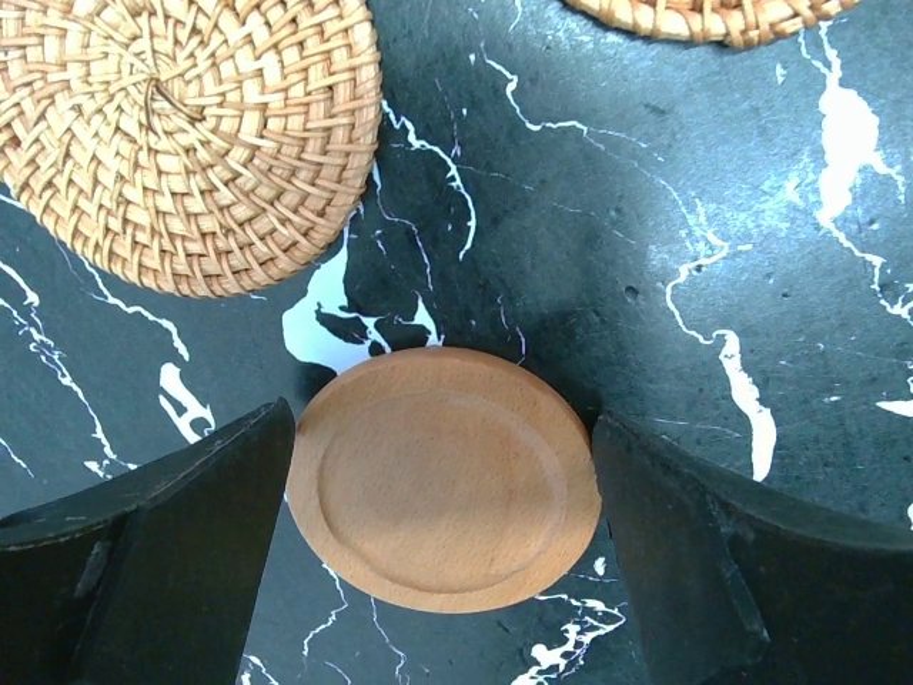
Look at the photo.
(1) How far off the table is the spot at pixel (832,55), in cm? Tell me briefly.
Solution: Its height is 0.0cm.
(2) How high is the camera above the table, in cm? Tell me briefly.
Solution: It's 13.4cm up.
